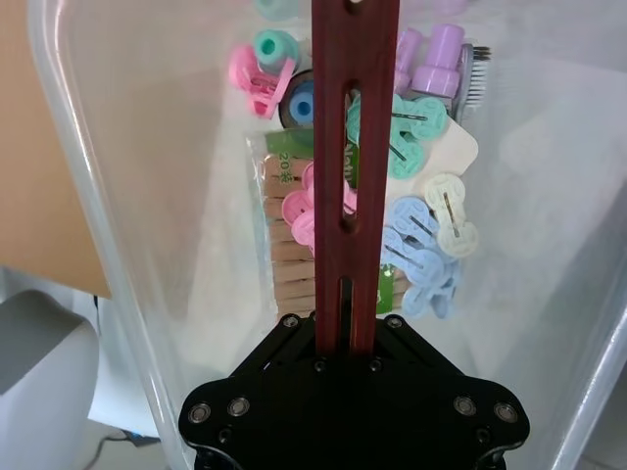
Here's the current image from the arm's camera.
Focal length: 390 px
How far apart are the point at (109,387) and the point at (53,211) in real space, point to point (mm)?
about 478 millimetres

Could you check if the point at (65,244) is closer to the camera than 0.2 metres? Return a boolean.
false

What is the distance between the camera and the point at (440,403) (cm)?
about 11.0 centimetres

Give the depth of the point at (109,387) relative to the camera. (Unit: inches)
about 28.4 inches

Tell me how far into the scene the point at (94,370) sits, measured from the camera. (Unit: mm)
about 514 millimetres

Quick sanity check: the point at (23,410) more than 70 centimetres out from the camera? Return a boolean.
false

